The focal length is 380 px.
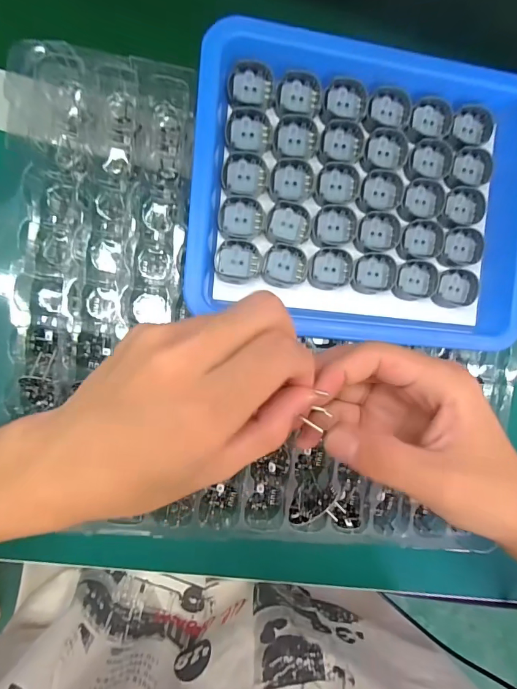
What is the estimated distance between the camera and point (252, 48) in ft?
0.749

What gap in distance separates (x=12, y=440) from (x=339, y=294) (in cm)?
20.1

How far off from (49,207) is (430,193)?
9.99 inches

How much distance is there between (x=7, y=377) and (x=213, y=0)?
134.4 cm

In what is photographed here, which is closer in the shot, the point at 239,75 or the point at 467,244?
the point at 239,75

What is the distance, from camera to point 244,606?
0.274 meters

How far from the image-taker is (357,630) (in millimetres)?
268

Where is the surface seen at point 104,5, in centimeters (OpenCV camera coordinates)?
(-45.7, -100.4, 114.7)

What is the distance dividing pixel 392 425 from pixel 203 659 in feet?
0.668

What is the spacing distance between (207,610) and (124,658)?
2.73 inches

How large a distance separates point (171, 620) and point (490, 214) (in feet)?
1.224

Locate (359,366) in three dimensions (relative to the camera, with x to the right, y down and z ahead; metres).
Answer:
(0.048, 0.011, 0.180)

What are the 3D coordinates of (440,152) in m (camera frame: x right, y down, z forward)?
(0.121, -0.128, 0.258)

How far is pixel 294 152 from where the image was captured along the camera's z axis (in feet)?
0.800

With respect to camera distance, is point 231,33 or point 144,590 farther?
point 144,590

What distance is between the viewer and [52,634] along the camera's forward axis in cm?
21.5

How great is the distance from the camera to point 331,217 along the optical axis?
0.249 metres

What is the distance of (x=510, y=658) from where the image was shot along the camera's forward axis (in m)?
0.989

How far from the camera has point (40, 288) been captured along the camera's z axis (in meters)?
0.252

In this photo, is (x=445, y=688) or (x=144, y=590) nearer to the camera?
(x=445, y=688)

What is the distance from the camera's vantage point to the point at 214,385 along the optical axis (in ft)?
0.430

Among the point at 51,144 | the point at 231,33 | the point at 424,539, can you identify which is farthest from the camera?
the point at 424,539

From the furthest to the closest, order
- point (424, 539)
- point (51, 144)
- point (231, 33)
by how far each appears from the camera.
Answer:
point (424, 539) > point (51, 144) > point (231, 33)
